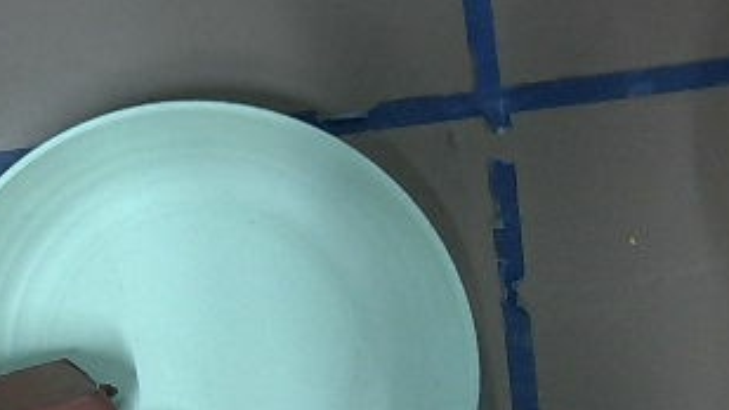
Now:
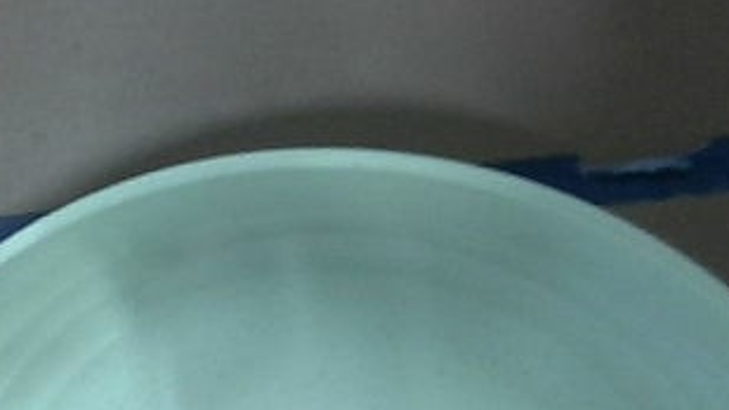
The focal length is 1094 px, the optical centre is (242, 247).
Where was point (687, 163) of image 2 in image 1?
moved
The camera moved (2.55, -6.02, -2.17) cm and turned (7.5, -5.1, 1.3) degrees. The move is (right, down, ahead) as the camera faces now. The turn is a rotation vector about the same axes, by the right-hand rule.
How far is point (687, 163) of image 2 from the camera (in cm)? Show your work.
In image 1: it moved, so can't triangulate
Depth: about 19.0 cm
